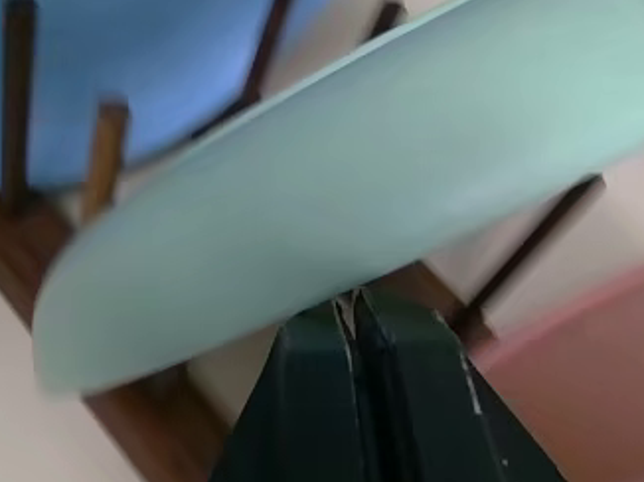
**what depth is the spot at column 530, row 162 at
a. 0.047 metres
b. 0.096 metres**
b.

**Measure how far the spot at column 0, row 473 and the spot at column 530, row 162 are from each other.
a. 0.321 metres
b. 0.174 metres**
b.

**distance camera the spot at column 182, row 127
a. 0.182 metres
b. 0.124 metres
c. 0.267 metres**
c.

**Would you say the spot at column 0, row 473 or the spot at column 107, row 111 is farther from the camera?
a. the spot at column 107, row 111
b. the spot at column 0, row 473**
b.

